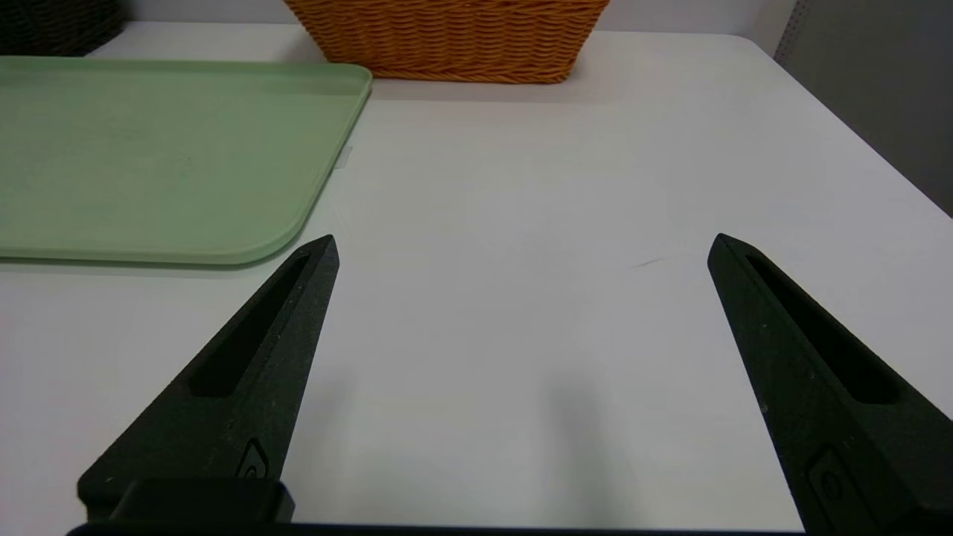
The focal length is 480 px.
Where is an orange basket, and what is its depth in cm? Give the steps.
Pixel: (508, 42)
Endpoints: (315, 41), (584, 41)
Apparent size = 584 − 315 = 269 px
Real size ≈ 23.9 cm
Depth = focal length × real size ÷ apparent size = 480 × 23.9 ÷ 269 = 42.6 cm
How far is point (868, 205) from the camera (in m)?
0.312
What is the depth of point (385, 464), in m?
0.184
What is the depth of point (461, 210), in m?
0.303
